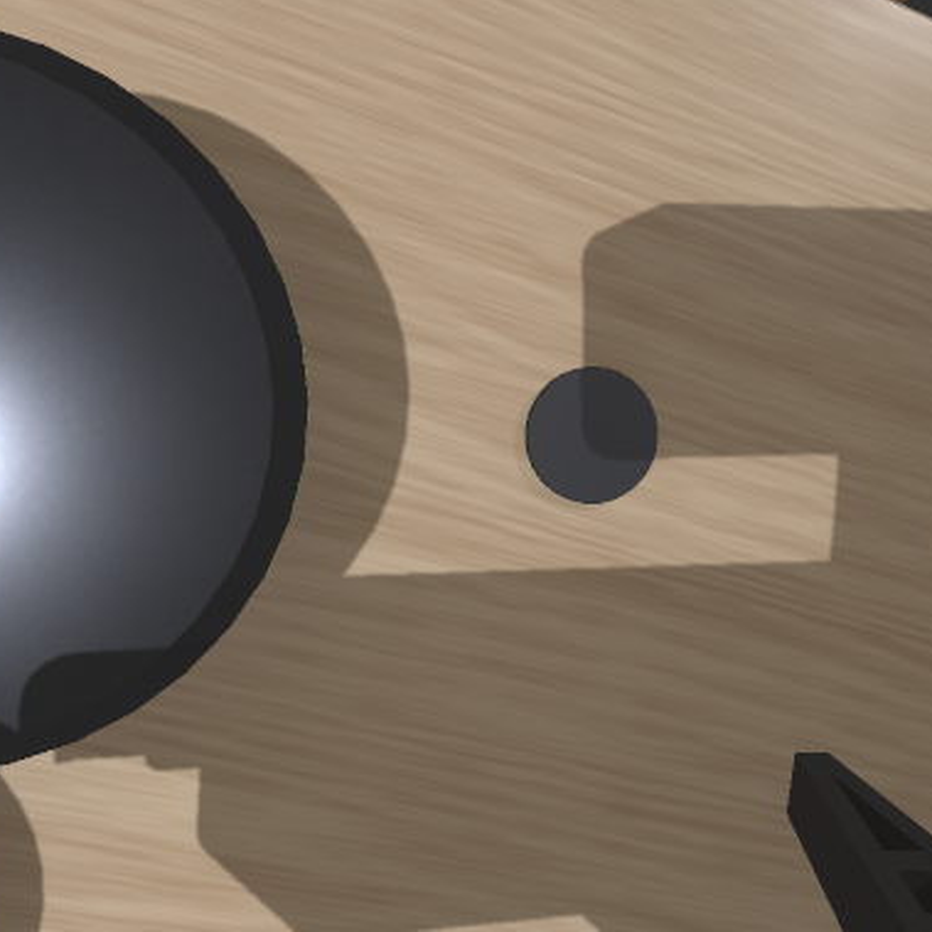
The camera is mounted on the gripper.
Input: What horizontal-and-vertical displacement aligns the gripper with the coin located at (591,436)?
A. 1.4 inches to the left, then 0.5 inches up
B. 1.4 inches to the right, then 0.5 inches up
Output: B
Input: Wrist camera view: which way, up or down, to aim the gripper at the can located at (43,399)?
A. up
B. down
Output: A
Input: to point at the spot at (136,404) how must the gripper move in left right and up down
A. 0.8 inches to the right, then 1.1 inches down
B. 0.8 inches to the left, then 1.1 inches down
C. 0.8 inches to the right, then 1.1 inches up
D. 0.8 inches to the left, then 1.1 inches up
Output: D
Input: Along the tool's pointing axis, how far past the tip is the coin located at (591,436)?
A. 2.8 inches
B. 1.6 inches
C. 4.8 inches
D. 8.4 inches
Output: A
